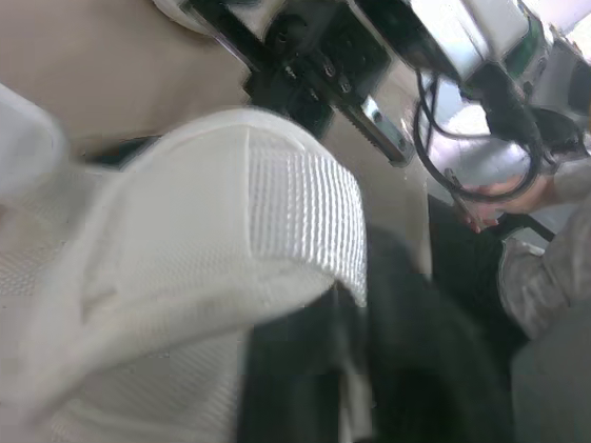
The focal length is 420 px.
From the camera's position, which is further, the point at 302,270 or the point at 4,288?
the point at 4,288

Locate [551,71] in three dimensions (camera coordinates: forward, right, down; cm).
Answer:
(30.0, 18.9, -11.1)

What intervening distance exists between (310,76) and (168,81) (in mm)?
104

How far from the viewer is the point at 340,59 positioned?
6.36 inches

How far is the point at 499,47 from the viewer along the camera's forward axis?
128 mm

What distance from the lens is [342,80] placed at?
166 mm

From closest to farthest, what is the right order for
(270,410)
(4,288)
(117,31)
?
(270,410)
(4,288)
(117,31)

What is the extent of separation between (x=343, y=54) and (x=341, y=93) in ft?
0.049

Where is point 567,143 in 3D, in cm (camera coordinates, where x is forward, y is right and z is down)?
(31.7, 21.2, -6.1)

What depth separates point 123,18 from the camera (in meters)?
0.236

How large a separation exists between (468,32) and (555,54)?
0.755 ft

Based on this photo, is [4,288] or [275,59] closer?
[4,288]

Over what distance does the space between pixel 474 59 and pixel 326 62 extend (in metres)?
0.055

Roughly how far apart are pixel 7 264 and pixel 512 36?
0.568 ft

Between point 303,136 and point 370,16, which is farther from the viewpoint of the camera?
point 370,16

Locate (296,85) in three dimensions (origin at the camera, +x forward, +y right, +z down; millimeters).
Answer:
(169, 1, -55)

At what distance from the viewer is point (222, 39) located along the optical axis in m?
0.170

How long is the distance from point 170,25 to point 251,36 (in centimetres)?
11.3

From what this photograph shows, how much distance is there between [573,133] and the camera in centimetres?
31.1

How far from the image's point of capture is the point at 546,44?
28.5 cm

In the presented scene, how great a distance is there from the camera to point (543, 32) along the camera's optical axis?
272 millimetres

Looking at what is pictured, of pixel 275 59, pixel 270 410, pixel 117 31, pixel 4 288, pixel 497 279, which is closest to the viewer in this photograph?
pixel 270 410

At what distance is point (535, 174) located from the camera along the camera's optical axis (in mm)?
192
